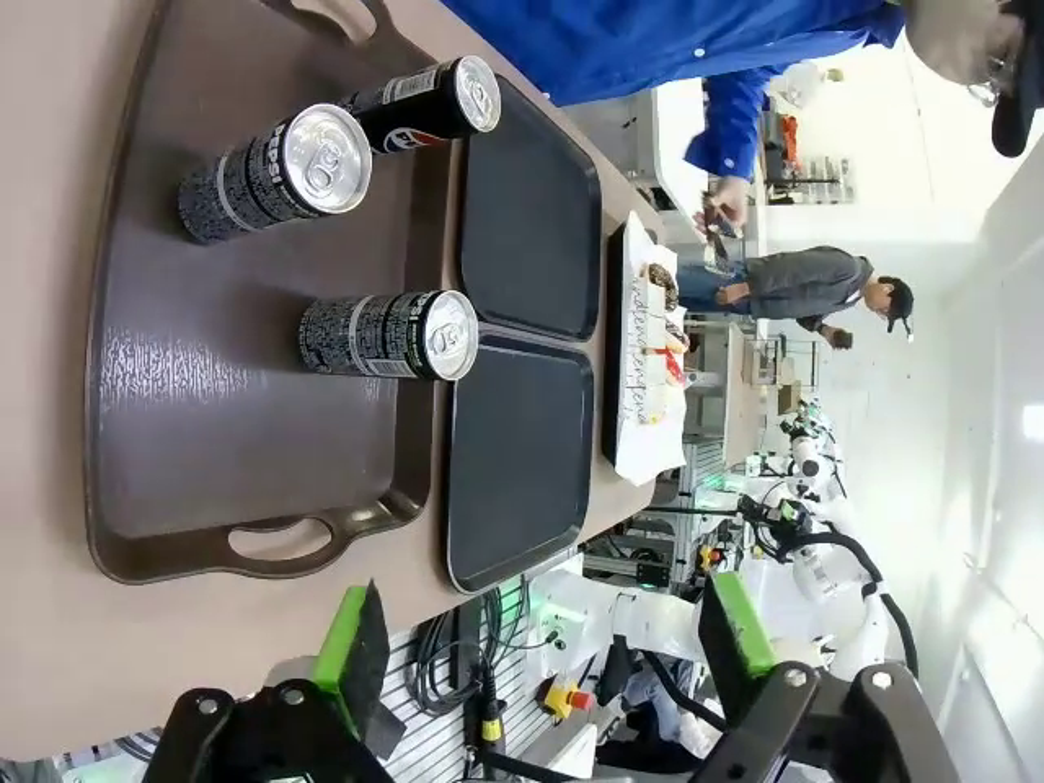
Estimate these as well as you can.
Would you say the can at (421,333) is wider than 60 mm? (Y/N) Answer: N
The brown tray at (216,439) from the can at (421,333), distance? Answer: 144 mm
